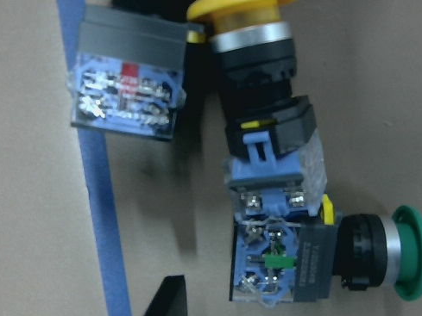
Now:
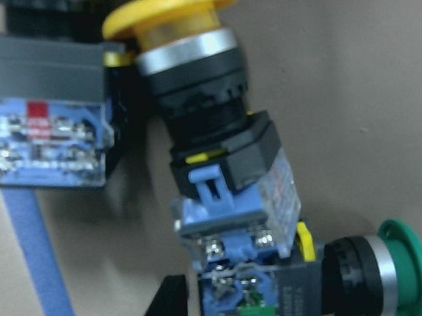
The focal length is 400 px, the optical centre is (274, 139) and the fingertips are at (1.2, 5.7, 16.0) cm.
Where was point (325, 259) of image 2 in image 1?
[341, 228]
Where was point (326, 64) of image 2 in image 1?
[362, 62]
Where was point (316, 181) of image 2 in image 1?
[341, 163]
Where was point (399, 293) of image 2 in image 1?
[401, 267]
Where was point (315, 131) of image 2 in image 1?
[346, 119]
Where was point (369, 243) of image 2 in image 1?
[381, 220]
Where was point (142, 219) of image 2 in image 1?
[190, 177]
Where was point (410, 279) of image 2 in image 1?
[412, 258]
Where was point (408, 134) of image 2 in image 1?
out of view
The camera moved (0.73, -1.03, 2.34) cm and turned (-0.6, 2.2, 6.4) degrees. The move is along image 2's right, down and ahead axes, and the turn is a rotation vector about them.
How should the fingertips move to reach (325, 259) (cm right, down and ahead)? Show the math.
In image 1: (341, 228)
Lens distortion: small
With the camera's turn undone = (341, 228) rotated by (0.6, -2.2, -6.4) degrees = (334, 216)
Shift in y = 216 − 259 = -43 px
Pixels from centre = 216 − 139 = 77 px
Depth = (focal length × move down − pixels from centre × move ahead) / shift = (400 × (-1.03) − 77 × 2.34) / (-43) = (-412 − 180.18) / (-43) = -592.18 / (-43) = 13.8 cm
Right of the camera = (x − centre x) × depth / focal length = (325 − 274) × 13.8 / 400 = 1.8 cm
Down from the camera = (y − centre y) × depth / focal length = (259 − 139) × 13.8 / 400 = 4.1 cm
From the fingertips = (right, down, depth) − fingertips = (1.8, 4.1, 13.8) − (1.2, 5.7, 16.0) = (0.6, -1.6, -2.2) cm
Would the fingertips close on that exact spot? no
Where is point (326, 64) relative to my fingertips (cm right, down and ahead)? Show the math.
In image 1: (362, 62)
Lens distortion: small
With the camera's turn undone = (362, 62) rotated by (0.6, -2.2, -6.4) degrees = (337, 50)
Shift in y = 50 − 64 = -14 px
Pixels from centre = 50 − 139 = -89 px
Depth = (focal length × move down − pixels from centre × move ahead) / shift = (400 × (-1.03) − (-89) × 2.34) / (-14) = (-412 − (-208.26)) / (-14) = -203.74 / (-14) = 14.6 cm
Right of the camera = (x − centre x) × depth / focal length = (326 − 274) × 14.6 / 400 = 1.9 cm
Down from the camera = (y − centre y) × depth / focal length = (64 − 139) × 14.6 / 400 = -2.7 cm
From the fingertips = (right, down, depth) − fingertips = (1.9, -2.7, 14.6) − (1.2, 5.7, 16.0) = (0.7, -8.4, -1.4) cm
Would the fingertips close on that exact spot? no
